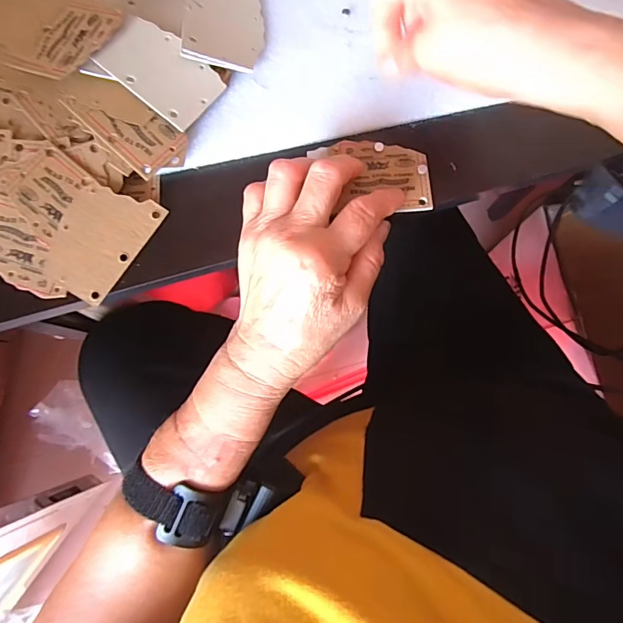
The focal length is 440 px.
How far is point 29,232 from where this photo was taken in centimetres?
28.9

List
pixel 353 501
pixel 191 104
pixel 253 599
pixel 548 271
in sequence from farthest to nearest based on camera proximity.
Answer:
1. pixel 548 271
2. pixel 191 104
3. pixel 353 501
4. pixel 253 599

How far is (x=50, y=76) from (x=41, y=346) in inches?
35.14

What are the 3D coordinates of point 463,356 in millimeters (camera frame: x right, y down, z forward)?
(154, 41, 453)

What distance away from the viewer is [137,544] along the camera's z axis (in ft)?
0.936

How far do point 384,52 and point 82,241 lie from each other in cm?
23.6

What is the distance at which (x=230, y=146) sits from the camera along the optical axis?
30.9 cm

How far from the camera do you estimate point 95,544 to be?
0.969 ft

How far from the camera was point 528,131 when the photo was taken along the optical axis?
31.7 centimetres

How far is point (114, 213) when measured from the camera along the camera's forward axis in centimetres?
29.5

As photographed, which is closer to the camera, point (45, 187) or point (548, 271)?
point (45, 187)

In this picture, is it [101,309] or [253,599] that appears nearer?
[253,599]

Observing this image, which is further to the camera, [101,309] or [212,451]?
[101,309]

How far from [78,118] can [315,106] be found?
0.164m

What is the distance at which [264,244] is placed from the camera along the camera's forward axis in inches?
10.18

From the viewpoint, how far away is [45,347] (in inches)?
40.70

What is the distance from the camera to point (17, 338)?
0.992 metres

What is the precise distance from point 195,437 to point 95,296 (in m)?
0.114

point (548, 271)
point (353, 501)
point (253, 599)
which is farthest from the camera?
point (548, 271)

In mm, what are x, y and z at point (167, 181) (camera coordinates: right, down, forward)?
(-104, -96, 310)

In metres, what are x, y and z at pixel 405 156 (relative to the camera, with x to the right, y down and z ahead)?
(0.068, -0.113, 0.302)

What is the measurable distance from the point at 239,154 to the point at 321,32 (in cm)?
11.9
